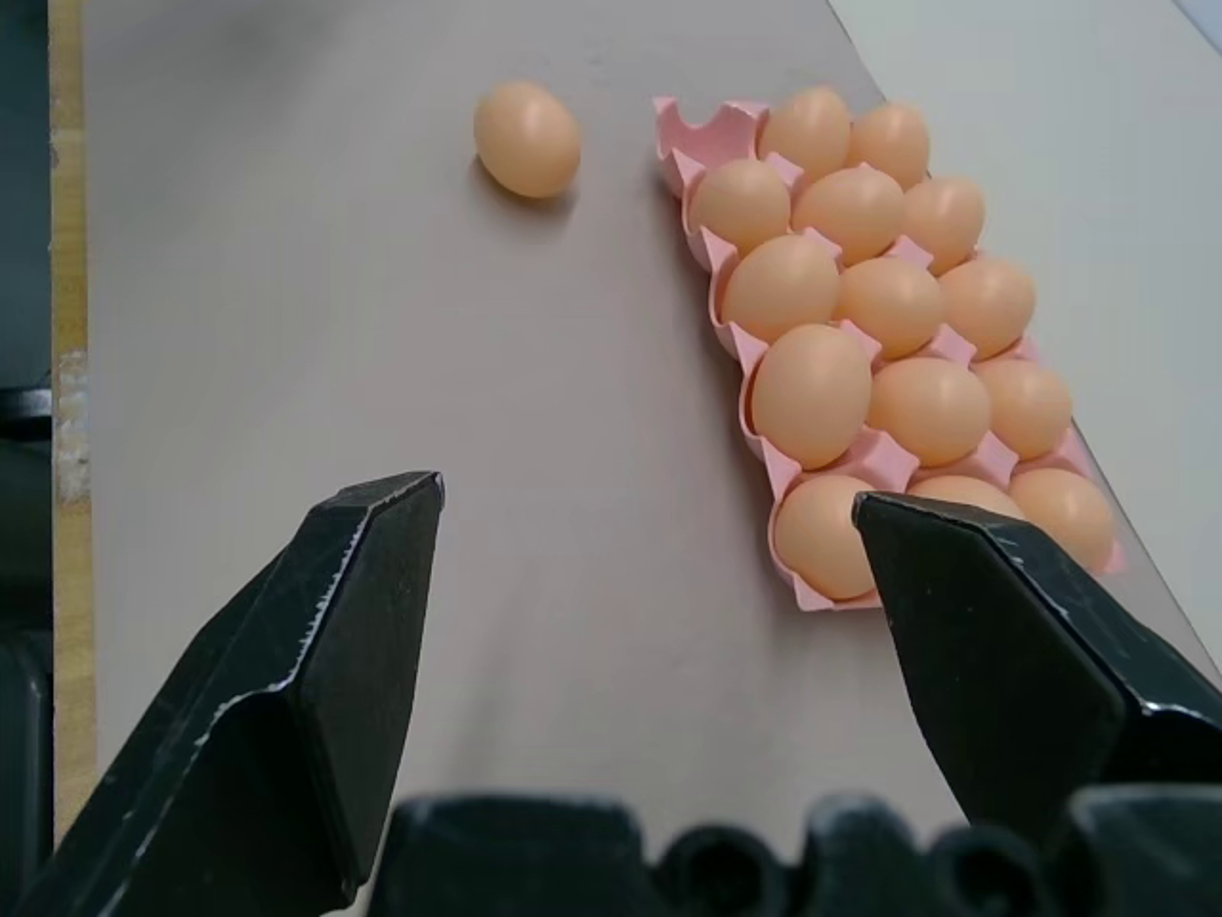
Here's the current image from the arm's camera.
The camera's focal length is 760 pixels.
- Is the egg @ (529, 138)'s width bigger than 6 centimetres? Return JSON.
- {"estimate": false}
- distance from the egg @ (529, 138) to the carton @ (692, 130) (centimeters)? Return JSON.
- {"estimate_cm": 8.9}
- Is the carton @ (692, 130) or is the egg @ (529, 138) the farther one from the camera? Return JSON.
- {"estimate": "carton"}
